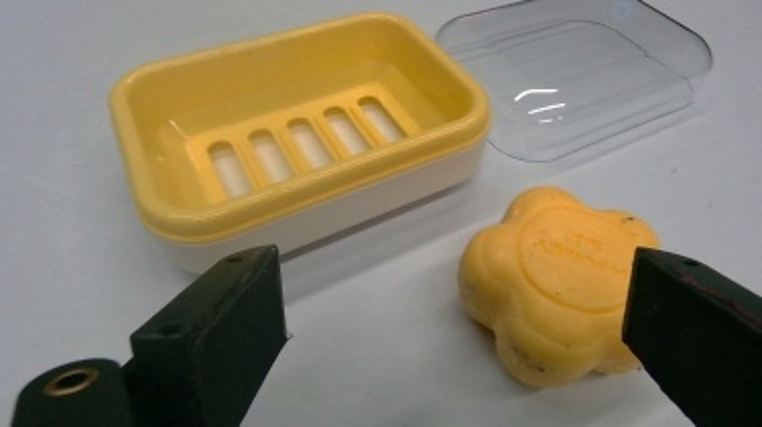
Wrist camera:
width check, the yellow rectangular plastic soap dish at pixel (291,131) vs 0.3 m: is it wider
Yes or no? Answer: No
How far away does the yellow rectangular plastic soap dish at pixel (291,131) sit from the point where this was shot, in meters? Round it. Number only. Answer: 0.20
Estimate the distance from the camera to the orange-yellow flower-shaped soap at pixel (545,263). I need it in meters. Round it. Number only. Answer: 0.13
